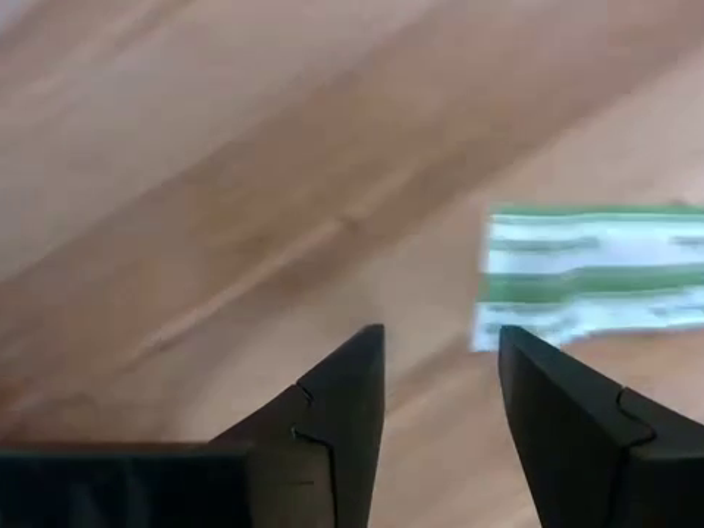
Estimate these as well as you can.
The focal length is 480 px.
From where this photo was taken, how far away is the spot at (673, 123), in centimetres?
10.1

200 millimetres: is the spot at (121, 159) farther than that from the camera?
no

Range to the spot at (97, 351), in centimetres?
9.9

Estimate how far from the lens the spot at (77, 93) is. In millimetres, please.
79

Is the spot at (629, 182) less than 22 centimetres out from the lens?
yes

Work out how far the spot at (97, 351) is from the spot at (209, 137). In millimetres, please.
49

